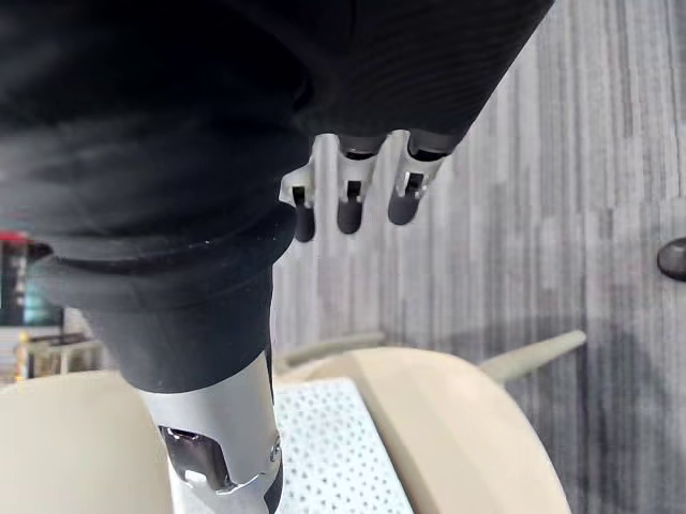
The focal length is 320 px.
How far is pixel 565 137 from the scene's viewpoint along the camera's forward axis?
62.2cm

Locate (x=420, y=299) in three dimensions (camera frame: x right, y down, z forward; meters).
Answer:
(0.225, 0.078, 0.838)

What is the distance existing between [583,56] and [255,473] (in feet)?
2.786

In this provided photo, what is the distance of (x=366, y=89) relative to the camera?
0.064 meters

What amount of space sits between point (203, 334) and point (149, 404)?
0.091ft

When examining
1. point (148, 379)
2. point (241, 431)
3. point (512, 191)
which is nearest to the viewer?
point (148, 379)

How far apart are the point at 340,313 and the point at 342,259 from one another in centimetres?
17.7

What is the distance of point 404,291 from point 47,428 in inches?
29.05

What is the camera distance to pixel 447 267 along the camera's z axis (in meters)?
0.789

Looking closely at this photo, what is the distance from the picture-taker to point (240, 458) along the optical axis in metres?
0.111

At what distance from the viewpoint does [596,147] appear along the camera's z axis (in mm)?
583

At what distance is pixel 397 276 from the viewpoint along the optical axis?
900 mm

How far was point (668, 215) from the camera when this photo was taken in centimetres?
50.3

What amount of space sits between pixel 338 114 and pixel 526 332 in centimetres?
70.7

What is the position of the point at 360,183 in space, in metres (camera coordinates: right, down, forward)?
(0.013, -0.042, 0.158)

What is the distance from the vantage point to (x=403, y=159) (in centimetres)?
13.5

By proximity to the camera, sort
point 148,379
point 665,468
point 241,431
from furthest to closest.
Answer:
point 665,468 > point 241,431 > point 148,379

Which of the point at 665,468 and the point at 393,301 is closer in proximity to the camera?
the point at 665,468

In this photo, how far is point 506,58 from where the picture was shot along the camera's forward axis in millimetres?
67

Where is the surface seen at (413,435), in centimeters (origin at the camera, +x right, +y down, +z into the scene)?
(7.3, 15.4, 30.0)

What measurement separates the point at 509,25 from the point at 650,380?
68.0 centimetres

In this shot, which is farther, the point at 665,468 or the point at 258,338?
the point at 665,468

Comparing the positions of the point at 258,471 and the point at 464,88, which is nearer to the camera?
the point at 464,88
